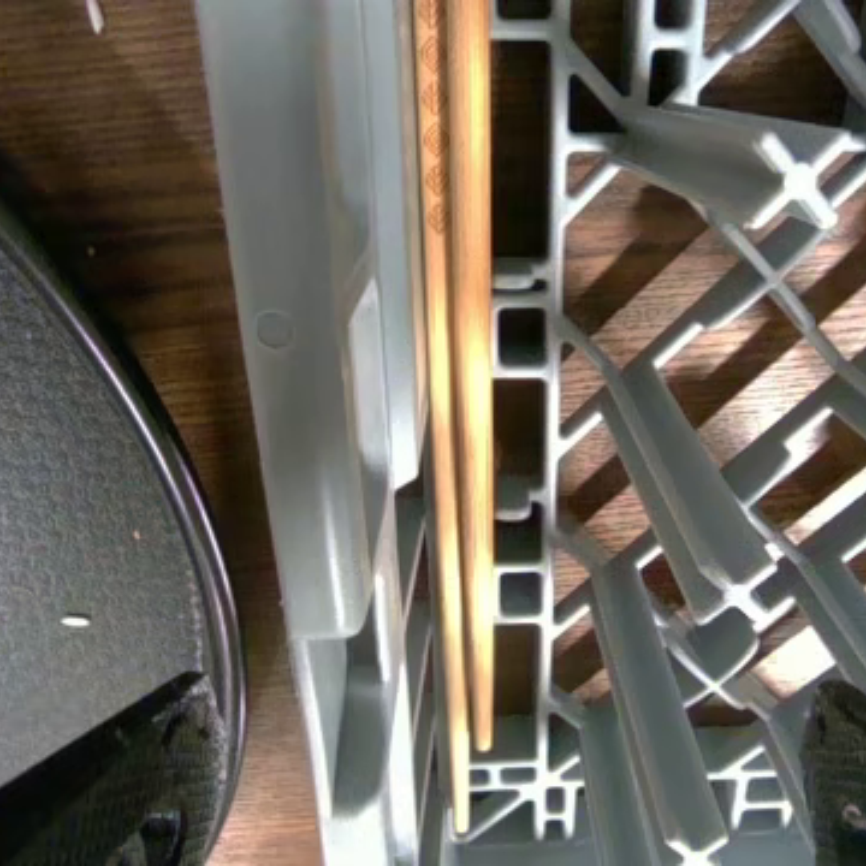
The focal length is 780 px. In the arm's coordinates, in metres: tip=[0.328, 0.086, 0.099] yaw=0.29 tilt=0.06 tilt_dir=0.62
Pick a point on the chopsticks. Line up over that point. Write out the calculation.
Chopsticks: at (455, 362)
Where the gripper would land: (482, 446)
Gap right in the picture ≈ -0.005 m
Gap up in the picture ≈ 0.018 m
Picture right, in the arm's axes = (cos(yaw), sin(yaw)) = (cos(0.29), sin(0.29)) = (0.958, 0.286)
Picture up, in the arm's axes = (-sin(yaw), cos(yaw)) = (-0.286, 0.958)
Move = gap right · picture right + gap up · picture up = -0.005 · (0.958, 0.286) + 0.018 · (-0.286, 0.958) = (-0.010, 0.016) m
New position = tip + move = (0.328, 0.086) + (-0.010, 0.016) = (0.318, 0.102) m
Length of the move = √((-0.010)² + 0.016²) = 0.019 m
Lined up already (within 0.02 m)? 0.019 < 0.02, so yes
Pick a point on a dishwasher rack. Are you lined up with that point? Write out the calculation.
Dishwasher rack: at (316, 362)
Where the gripper would land: (482, 446)
Gap right in the picture ≈ -0.018 m
Gap up in the picture ≈ 0.043 m
Picture right, in the arm's axes = (cos(yaw), sin(yaw)) = (cos(0.29), sin(0.29)) = (0.958, 0.286)
Picture up, in the arm's axes = (-sin(yaw), cos(yaw)) = (-0.286, 0.958)
Move = gap right · picture right + gap up · picture up = -0.018 · (0.958, 0.286) + 0.043 · (-0.286, 0.958) = (-0.030, 0.036) m
New position = tip + move = (0.328, 0.086) + (-0.030, 0.036) = (0.298, 0.122) m
Length of the move = √((-0.030)² + 0.036²) = 0.047 m
Lined up (within 0.02 m)? 0.047 ≥ 0.02, so no
